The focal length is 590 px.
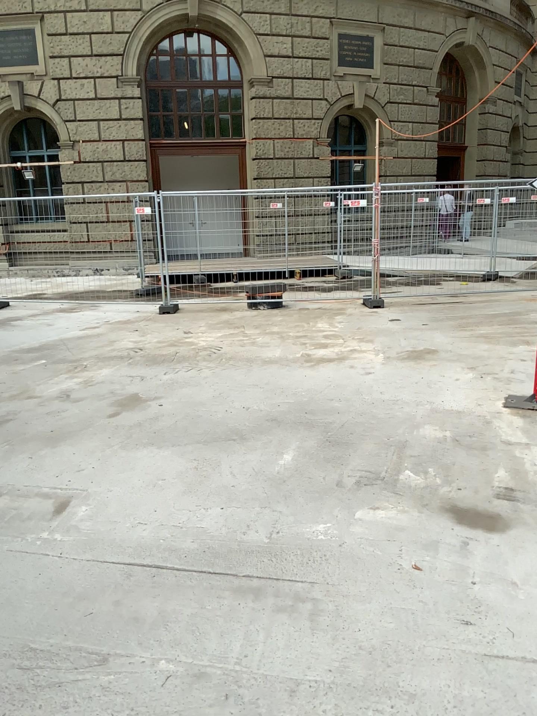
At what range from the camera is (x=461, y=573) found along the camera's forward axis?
7.93 ft

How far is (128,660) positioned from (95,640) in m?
0.17

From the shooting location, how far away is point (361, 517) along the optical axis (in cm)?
288

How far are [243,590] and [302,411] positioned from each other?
228 cm

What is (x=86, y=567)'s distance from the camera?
250 cm

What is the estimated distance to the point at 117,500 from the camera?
122 inches

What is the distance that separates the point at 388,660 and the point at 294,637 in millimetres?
329

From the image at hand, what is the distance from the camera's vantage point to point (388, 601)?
2238mm

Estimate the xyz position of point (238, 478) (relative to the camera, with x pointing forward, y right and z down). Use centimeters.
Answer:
(336, -18, 69)

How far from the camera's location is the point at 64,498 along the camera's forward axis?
10.3 feet

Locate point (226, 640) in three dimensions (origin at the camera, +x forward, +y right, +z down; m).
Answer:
(2.06, -0.15, 0.99)

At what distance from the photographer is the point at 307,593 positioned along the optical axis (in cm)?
230

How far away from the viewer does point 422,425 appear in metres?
4.18

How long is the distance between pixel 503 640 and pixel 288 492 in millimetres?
1361

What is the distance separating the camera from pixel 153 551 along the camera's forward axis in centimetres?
261

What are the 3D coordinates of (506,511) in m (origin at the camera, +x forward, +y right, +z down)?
(2.93, 1.17, 0.77)

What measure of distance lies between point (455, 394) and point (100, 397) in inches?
115
